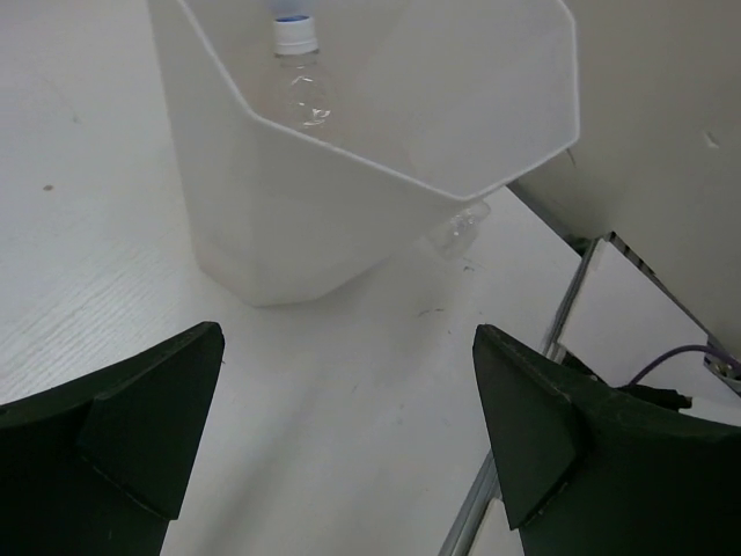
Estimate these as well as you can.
Query: the white cap less than 200 mm from the end effector fingertips
Result: no
Query: Determine whether the gripper is lined up with the bottle at (299,95) to a tolerance of 35 mm.
Result: no
Query: How far must I push the gripper forward so the fingertips line up with the bottle at (299,95)? A rough figure will do. Use a full sentence.
Result: Along where the gripper points, the separation between its tips and the bottle at (299,95) is 239 mm.
